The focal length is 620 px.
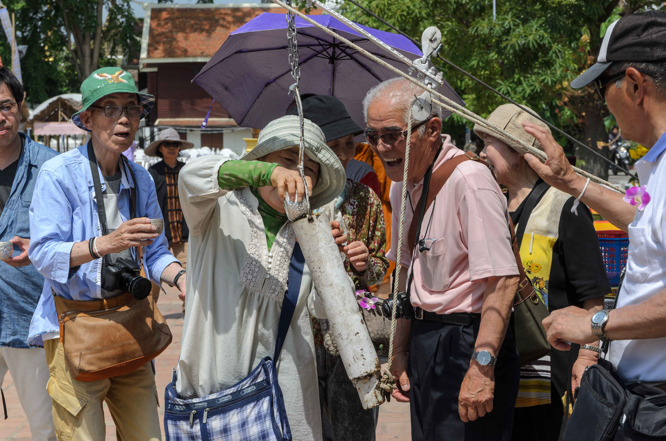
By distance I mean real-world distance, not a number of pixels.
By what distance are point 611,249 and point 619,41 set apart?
2332 mm

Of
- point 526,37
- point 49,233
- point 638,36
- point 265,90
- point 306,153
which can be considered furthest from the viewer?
point 526,37

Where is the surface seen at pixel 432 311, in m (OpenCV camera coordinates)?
(0.39, 0.36, 2.43)

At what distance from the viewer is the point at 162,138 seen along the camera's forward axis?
7559 mm

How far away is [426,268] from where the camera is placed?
8.04 feet

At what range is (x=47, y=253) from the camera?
8.36ft

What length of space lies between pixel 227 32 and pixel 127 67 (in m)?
5.29

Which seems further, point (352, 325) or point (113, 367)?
point (113, 367)

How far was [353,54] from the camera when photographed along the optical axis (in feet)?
14.4

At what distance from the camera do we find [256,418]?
6.93 feet

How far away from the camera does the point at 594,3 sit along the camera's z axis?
8.43 metres

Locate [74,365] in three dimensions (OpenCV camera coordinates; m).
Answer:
(-1.07, 0.60, 2.56)

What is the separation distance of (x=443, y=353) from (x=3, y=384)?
14.8 ft

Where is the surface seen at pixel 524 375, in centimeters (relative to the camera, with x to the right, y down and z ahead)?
(90, 73, 290)

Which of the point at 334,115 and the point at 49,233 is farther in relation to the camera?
the point at 334,115

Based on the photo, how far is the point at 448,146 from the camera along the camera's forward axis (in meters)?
2.60

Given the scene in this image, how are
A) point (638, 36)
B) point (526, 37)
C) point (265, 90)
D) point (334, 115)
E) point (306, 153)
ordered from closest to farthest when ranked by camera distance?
point (638, 36), point (306, 153), point (334, 115), point (265, 90), point (526, 37)

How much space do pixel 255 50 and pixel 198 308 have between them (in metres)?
2.52

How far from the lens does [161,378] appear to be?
17.6 feet

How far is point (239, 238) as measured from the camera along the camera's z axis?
7.48 feet

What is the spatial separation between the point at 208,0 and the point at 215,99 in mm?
31033

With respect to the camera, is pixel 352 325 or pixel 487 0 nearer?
pixel 352 325

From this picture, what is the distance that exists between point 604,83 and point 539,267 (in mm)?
1242
